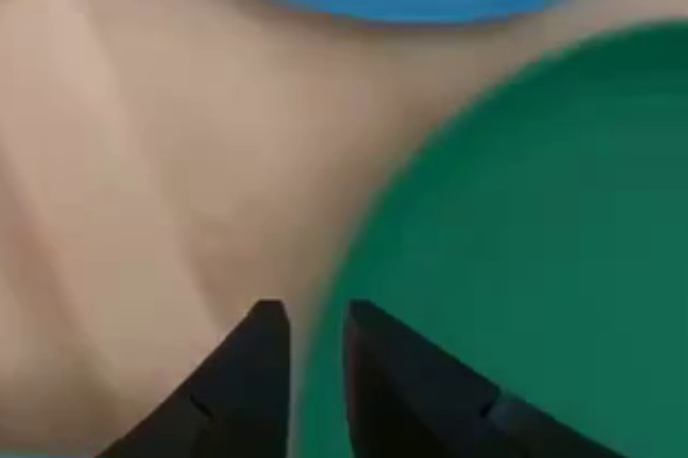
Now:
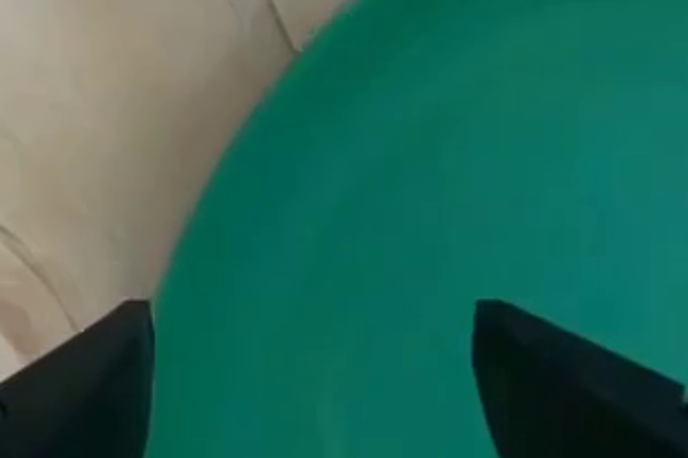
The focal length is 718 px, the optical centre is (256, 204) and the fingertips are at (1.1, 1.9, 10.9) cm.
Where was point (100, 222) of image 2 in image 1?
[292, 218]
